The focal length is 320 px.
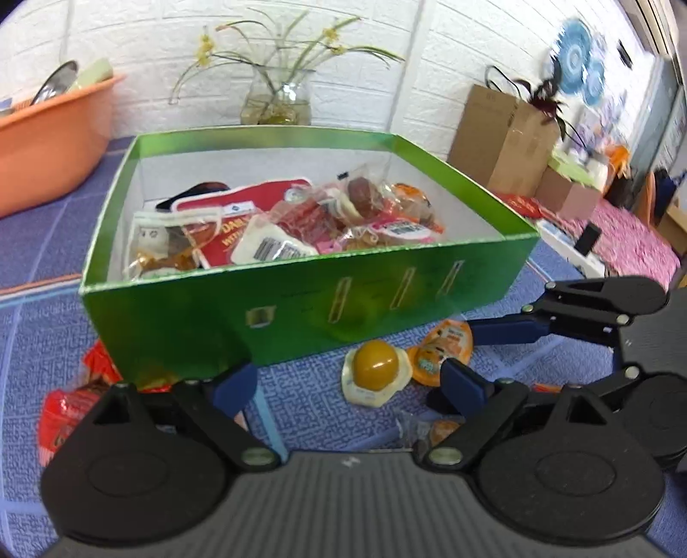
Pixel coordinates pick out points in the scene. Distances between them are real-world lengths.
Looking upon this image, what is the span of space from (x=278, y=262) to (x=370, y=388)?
0.261 feet

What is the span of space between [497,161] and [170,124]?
68.2 cm

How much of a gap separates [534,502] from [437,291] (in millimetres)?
149

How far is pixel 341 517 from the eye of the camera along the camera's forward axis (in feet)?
0.140

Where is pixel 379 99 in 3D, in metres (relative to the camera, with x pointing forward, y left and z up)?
(0.589, -0.053, 0.388)

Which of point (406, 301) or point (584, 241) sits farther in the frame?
point (584, 241)

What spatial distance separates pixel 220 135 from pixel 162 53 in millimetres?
322

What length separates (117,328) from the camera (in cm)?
9.7

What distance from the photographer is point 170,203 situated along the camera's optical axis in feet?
0.631

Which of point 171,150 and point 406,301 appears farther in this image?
point 171,150

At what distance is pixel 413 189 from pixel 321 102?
405mm

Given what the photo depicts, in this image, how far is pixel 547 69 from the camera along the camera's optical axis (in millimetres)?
682

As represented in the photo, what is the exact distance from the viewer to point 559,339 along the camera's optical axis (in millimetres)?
230

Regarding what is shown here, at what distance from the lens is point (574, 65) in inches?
27.69

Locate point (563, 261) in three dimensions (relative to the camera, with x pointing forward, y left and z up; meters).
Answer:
(0.349, -0.270, 0.031)

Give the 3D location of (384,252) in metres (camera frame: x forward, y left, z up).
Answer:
(0.138, -0.013, 0.014)

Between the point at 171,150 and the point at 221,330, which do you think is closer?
the point at 221,330

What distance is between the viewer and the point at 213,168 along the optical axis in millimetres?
258

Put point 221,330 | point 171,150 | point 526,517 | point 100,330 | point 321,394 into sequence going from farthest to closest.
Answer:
point 171,150 > point 321,394 > point 221,330 > point 100,330 > point 526,517

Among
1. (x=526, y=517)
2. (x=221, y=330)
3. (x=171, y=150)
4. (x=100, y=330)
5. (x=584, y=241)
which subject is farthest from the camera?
(x=584, y=241)

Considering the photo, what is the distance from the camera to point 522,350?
21.2 cm

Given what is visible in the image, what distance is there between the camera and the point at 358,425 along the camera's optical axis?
0.147m

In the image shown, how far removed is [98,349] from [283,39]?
54.1 centimetres
